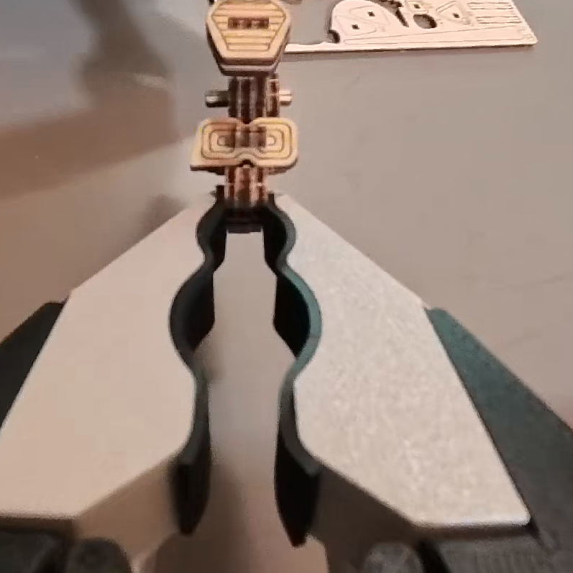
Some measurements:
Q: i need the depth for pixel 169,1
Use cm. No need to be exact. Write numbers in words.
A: Twenty-three centimetres
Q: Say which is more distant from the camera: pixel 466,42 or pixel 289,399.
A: Pixel 466,42
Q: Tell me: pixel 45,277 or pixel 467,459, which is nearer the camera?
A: Pixel 467,459
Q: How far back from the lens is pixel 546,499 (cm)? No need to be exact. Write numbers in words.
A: Seven centimetres
